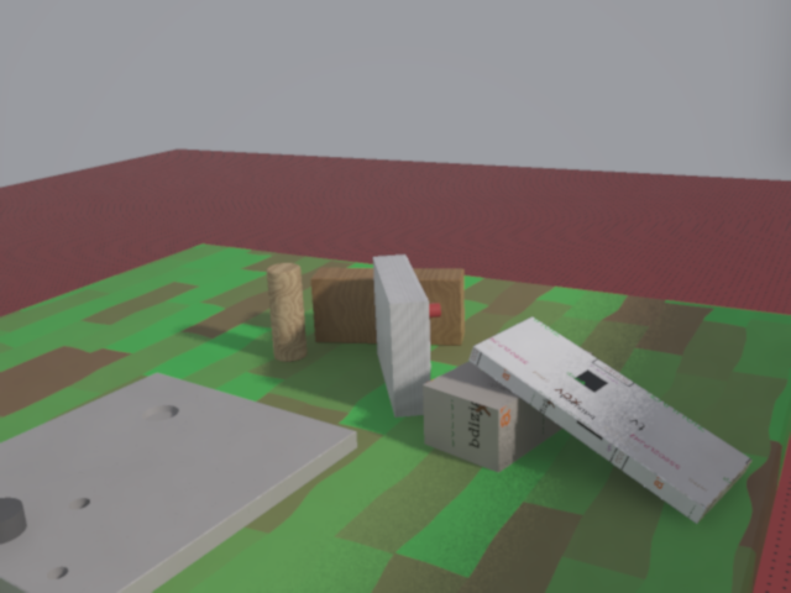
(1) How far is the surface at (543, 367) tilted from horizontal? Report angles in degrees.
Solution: 20
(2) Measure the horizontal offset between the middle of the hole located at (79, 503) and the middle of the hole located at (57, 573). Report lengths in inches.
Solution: 2
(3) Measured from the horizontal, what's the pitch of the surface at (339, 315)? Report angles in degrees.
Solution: 90
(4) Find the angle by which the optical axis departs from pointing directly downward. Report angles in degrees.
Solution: 71
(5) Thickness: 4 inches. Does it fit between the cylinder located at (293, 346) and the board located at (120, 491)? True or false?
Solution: false
